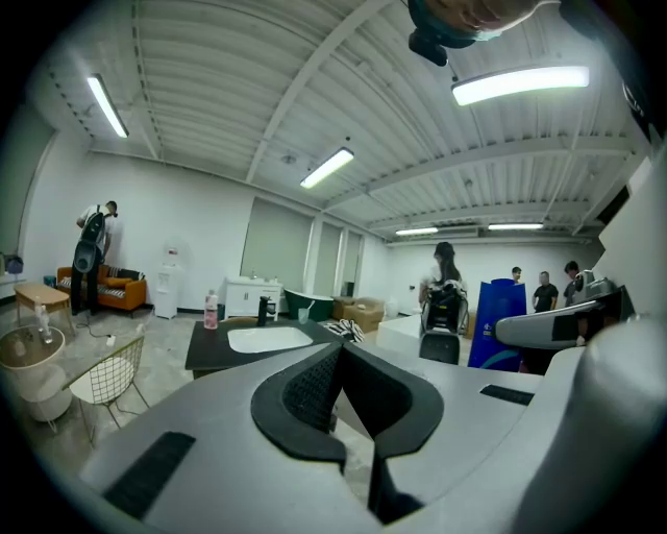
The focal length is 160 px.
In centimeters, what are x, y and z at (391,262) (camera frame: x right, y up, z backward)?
(194.7, 13.7, -529.9)

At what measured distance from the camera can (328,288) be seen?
13.929ft

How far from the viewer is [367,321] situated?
9.854ft

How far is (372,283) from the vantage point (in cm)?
513.8

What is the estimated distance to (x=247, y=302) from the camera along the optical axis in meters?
2.562

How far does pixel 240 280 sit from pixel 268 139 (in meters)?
2.316

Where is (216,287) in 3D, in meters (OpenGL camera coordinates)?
(-2.310, -0.410, -2.597)

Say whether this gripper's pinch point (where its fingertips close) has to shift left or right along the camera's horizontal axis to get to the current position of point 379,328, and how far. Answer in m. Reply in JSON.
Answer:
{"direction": "right", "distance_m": 0.554}

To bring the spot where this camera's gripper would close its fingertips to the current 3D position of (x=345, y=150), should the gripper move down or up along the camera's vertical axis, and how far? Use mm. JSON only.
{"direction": "up", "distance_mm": 1372}

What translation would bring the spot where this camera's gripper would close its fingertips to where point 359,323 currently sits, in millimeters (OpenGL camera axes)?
(462, -1105, -2910)

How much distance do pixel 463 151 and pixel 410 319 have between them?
96.77 inches

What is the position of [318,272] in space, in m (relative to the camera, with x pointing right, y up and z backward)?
(-0.445, -0.169, -4.027)

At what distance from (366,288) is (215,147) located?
16.558 feet

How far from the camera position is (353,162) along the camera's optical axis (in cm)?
215.0

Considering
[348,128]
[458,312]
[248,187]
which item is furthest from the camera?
[248,187]

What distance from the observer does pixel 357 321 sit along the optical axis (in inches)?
120.02

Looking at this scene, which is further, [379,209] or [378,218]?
[378,218]

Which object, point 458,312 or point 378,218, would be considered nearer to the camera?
point 458,312

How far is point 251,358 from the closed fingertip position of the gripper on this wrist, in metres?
0.621

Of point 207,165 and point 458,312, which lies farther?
point 207,165

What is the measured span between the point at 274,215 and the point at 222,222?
1118 mm

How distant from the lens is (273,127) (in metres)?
1.387

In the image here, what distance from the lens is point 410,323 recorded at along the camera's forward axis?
1983 millimetres

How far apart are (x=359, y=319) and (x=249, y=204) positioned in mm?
3279

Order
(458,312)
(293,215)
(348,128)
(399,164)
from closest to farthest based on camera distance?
(458,312), (348,128), (399,164), (293,215)

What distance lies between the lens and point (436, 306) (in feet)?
3.658

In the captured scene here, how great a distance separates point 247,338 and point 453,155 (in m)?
2.762
